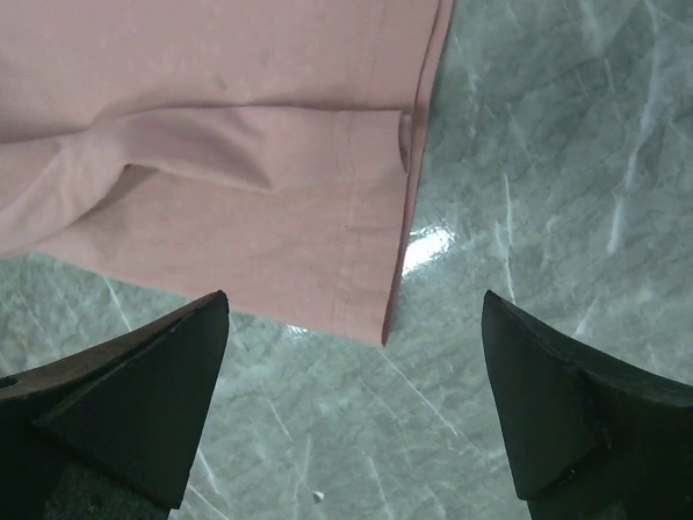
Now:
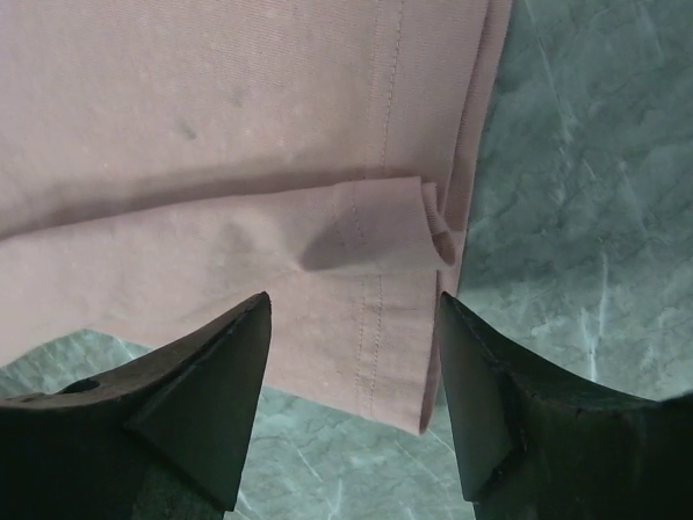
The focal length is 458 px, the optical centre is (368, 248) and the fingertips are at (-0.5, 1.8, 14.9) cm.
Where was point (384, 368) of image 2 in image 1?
[358, 280]
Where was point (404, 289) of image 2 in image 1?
[379, 212]
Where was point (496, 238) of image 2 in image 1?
[432, 168]
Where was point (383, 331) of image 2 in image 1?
[360, 249]
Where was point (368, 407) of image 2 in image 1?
[341, 317]
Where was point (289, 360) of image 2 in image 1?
[277, 281]
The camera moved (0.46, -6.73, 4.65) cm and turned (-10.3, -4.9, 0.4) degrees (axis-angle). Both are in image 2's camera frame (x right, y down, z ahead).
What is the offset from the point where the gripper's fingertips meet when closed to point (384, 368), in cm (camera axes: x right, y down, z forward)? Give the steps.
In image 1: (358, 280)
Lens distortion: small
With the camera's turn undone = (358, 280) rotated by (10.3, 4.9, -0.4) degrees = (397, 197)
Parallax in y = 197 - 368 = -171 px
Pixels from centre = 197 - 248 = -51 px
Depth = (focal length · move down - pixels from centre · move ahead) / parallax = (458 · (-6.73) - (-51) · 4.65) / (-171) = (-3082.34 - (-237.15)) / (-171) = -2845.19 / (-171) = 16.6 cm
Right of the camera = (x - centre x) · depth / focal length = (384 - 368) · 16.6 / 458 = 0.6 cm
Down from the camera = (y - centre y) · depth / focal length = (368 - 248) · 16.6 / 458 = 4.3 cm
Offset = (right, down, depth) - fingertips = (0.6, 4.3, 16.6) - (-0.5, 1.8, 14.9) = (1.1, 2.5, 1.7) cm
If I closed now, would that point be between the fingertips? no
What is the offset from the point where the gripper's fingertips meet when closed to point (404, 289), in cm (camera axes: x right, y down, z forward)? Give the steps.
In image 1: (379, 212)
Lens distortion: small
With the camera's turn undone = (379, 212) rotated by (10.3, 4.9, -0.4) degrees = (419, 126)
Parallax in y = 126 - 289 = -163 px
Pixels from centre = 126 - 248 = -122 px
Depth = (focal length · move down - pixels from centre · move ahead) / parallax = (458 · (-6.73) - (-122) · 4.65) / (-163) = (-3082.34 - (-567.3)) / (-163) = -2515.04 / (-163) = 15.4 cm
Right of the camera = (x - centre x) · depth / focal length = (404 - 368) · 15.4 / 458 = 1.2 cm
Down from the camera = (y - centre y) · depth / focal length = (289 - 248) · 15.4 / 458 = 1.4 cm
Offset = (right, down, depth) - fingertips = (1.2, 1.4, 15.4) - (-0.5, 1.8, 14.9) = (1.7, -0.4, 0.5) cm
If I closed now, would that point be between the fingertips? maybe
